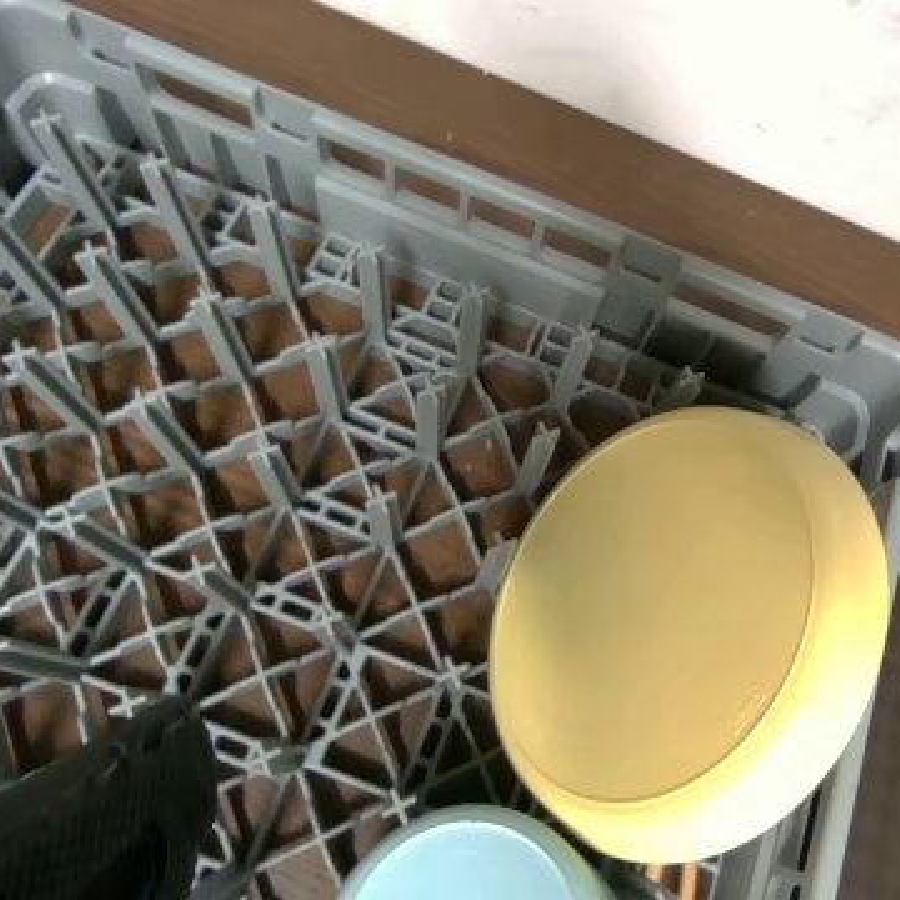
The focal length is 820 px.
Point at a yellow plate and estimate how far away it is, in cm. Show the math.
Pixel: (696, 613)
Endpoints: (592, 844), (787, 422)
Apparent span = √((787 − 592)² + (844 − 422)²) = 465 px
True span ≈ 17.3 cm
Depth = focal length × true span ÷ apparent span = 820 × 17.3 ÷ 465 = 30.5 cm
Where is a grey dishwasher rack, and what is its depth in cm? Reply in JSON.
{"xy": [8, 151], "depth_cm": 42.6}
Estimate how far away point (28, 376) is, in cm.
33.8
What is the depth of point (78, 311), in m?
0.43
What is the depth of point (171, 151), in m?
0.45
